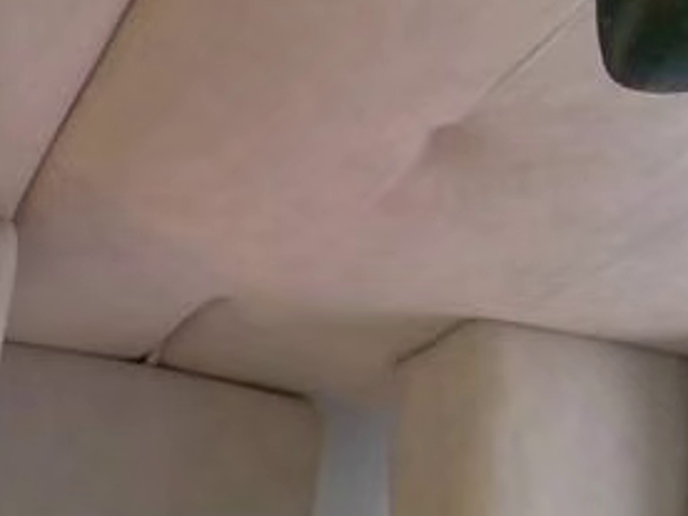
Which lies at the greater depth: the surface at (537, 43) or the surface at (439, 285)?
the surface at (439, 285)
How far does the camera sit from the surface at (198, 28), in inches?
29.5 in
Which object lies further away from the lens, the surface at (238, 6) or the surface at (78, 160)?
the surface at (78, 160)
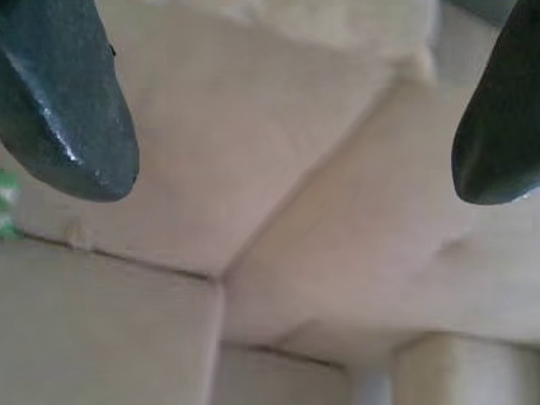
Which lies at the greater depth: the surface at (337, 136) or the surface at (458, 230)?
the surface at (458, 230)
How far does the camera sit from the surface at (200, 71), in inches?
23.4 in
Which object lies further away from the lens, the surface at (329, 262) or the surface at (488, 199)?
the surface at (329, 262)
